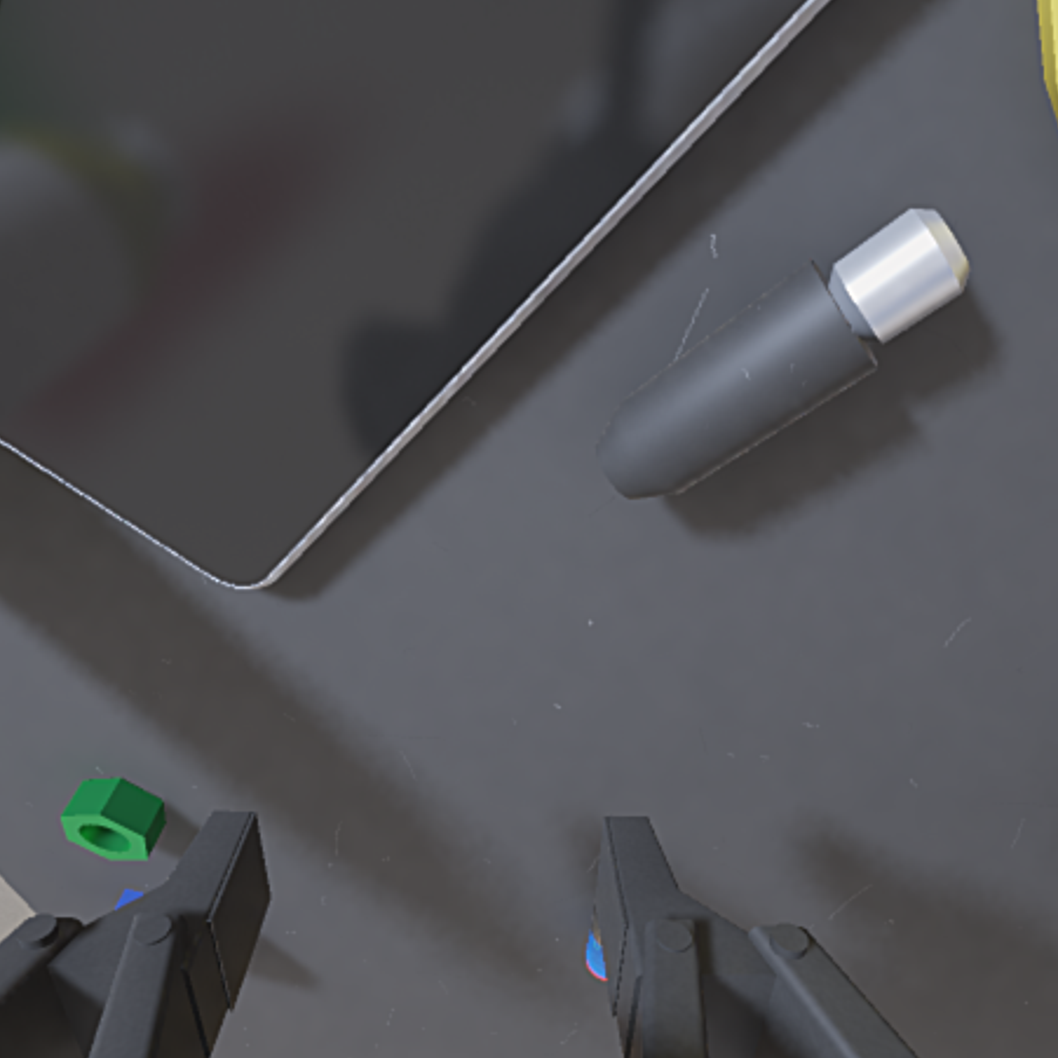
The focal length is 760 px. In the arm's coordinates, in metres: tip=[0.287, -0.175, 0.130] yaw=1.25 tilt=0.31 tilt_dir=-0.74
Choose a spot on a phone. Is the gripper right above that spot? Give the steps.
Phone: pixel (292, 209)
Where the gripper would land: (482, 625)
Error right in the image ≈ -0.025 m
Error up in the image ≈ 0.084 m
Image right, in the arm's axes = (cos(yaw), sin(yaw)) = (cos(1.25), sin(1.25)) = (0.315, 0.949)
Image up, in the arm's axes = (-sin(yaw), cos(yaw)) = (-0.949, 0.315)
Move = error right · image right + error up · image up = -0.025 · (0.315, 0.949) + 0.084 · (-0.949, 0.315) = (-0.088, 0.003) m
Target = tip + move = (0.287, -0.175) + (-0.088, 0.003) = (0.199, -0.172) m
Distance to move = √((-0.088)² + 0.003²) = 0.088 m
Lined up (within 0.02 m)? 0.088 ≥ 0.02, so no
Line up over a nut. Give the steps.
Nut: pixel (118, 812)
Where the gripper would land: (482, 625)
Error right in the image ≈ -0.109 m
Error up in the image ≈ -0.086 m
Image right, in the arm's axes = (cos(yaw), sin(yaw)) = (cos(1.25), sin(1.25)) = (0.315, 0.949)
Image up, in the arm's axes = (-sin(yaw), cos(yaw)) = (-0.949, 0.315)
Move = error right · image right + error up · image up = -0.109 · (0.315, 0.949) + (-0.086) · (-0.949, 0.315) = (0.047, -0.131) m
Target = tip + move = (0.287, -0.175) + (0.047, -0.131) = (0.334, -0.306) m
Distance to move = √(0.047² + (-0.131)²) = 0.139 m
Lined up before the move (within 0.02 m)? 0.139 ≥ 0.02, so no
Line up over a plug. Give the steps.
Plug: pixel (780, 357)
Where the gripper would land: (482, 625)
Error right in the image ≈ 0.043 m
Error up in the image ≈ 0.072 m
Image right, in the arm's axes = (cos(yaw), sin(yaw)) = (cos(1.25), sin(1.25)) = (0.315, 0.949)
Image up, in the arm's axes = (-sin(yaw), cos(yaw)) = (-0.949, 0.315)
Move = error right · image right + error up · image up = 0.043 · (0.315, 0.949) + 0.072 · (-0.949, 0.315) = (-0.055, 0.063) m
Target = tip + move = (0.287, -0.175) + (-0.055, 0.063) = (0.232, -0.112) m
Distance to move = √((-0.055)² + 0.063²) = 0.084 m
Lined up before the move (within 0.02 m)? 0.084 ≥ 0.02, so no
